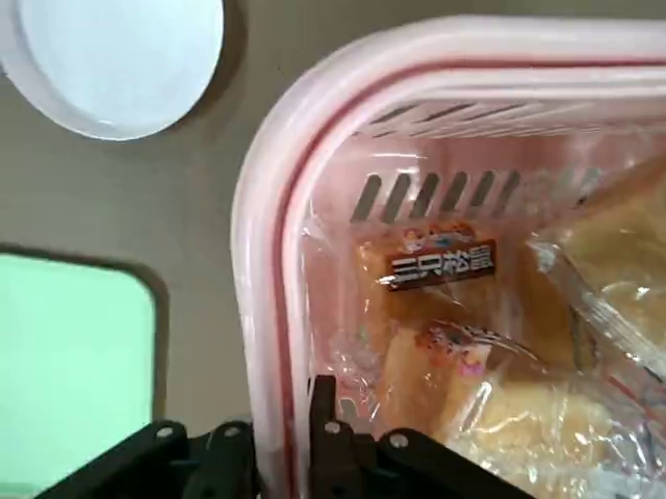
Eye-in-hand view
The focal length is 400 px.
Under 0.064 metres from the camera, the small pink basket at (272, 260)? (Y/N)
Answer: N.
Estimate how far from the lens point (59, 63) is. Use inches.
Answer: 12.9 inches.
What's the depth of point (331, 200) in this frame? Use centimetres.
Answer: 23.6 centimetres.
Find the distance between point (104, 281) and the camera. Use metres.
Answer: 0.371 metres.
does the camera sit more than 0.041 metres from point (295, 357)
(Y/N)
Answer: Y.
